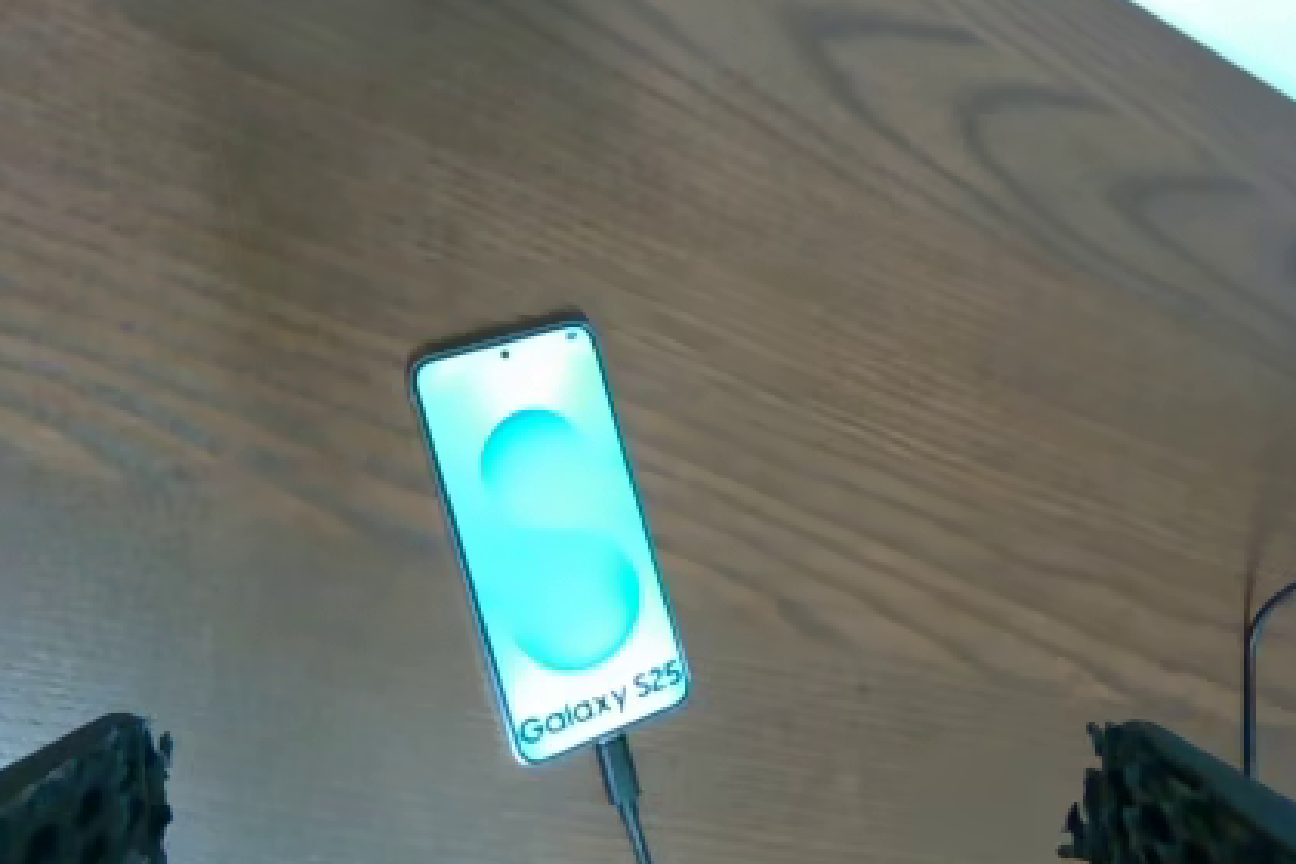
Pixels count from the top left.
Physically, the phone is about fifteen centimetres in length.
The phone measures seven centimetres across.
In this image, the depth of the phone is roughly thirty-five centimetres.
